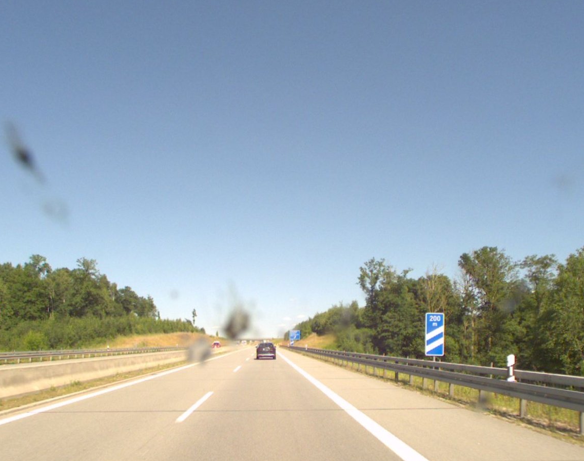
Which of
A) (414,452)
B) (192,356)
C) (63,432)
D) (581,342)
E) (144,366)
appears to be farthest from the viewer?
(581,342)

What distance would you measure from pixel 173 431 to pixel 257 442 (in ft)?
6.01

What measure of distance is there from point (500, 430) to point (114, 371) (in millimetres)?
18276

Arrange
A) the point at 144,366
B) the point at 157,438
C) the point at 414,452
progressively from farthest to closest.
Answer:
the point at 144,366, the point at 157,438, the point at 414,452

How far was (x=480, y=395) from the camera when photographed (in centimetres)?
1210

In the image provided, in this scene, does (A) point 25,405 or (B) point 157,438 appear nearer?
(B) point 157,438

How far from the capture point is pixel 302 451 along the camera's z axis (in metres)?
6.53

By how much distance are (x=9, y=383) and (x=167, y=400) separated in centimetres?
459

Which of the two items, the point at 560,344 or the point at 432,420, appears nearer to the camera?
the point at 432,420

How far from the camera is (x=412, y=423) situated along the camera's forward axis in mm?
8807

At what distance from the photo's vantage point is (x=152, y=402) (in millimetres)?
12268

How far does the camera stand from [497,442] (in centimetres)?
709

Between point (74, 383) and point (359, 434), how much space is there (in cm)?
1283

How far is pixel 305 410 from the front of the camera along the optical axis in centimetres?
1063

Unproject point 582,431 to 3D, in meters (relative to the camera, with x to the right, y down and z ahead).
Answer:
(4.82, 3.28, 8.08)

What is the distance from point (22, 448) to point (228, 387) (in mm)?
10260

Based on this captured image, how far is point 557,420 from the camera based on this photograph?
32.3 ft

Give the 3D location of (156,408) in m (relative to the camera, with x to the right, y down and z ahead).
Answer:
(-3.23, 4.12, 11.04)

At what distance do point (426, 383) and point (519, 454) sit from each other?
1181 cm

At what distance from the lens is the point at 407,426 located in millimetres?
8566

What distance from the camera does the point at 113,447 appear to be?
6.68 metres

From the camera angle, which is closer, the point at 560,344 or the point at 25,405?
the point at 25,405

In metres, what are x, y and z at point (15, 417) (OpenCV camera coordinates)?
(-5.99, 3.91, 9.82)
